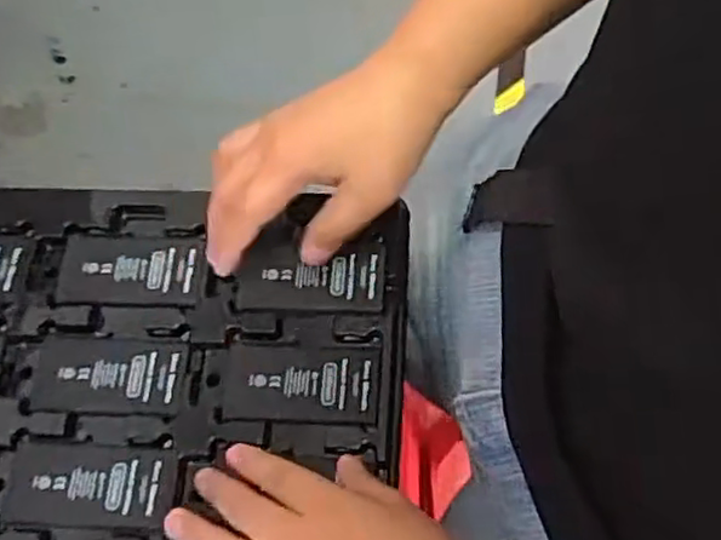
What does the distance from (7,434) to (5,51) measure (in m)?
1.03

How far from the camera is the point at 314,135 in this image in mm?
370

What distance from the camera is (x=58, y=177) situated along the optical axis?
1.22m

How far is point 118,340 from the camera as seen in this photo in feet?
1.49

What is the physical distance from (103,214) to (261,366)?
14.0 centimetres

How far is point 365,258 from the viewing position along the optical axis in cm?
45.7

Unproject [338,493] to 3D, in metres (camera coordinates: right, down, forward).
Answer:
(-0.010, 0.105, 0.366)

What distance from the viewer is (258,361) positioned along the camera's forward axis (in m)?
0.44

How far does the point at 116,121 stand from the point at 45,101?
4.74 inches

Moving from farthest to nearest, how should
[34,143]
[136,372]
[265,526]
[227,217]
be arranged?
1. [34,143]
2. [136,372]
3. [227,217]
4. [265,526]

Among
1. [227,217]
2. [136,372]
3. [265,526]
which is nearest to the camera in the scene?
[265,526]

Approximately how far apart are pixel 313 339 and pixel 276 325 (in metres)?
0.02

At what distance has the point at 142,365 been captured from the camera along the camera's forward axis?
445 millimetres

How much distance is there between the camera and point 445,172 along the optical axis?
1.667ft

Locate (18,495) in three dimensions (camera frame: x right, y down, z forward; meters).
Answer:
(-0.181, 0.120, 0.423)

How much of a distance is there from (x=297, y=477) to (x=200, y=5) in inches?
43.75

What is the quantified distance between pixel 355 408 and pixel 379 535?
3.83 inches

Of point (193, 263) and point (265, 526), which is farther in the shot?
point (193, 263)

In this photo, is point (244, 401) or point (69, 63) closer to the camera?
point (244, 401)

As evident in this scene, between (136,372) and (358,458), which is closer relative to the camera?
(358,458)

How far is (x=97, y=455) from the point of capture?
428mm

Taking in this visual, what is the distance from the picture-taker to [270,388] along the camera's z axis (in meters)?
0.43

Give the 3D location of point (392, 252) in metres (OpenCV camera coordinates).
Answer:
(0.018, -0.010, 0.453)
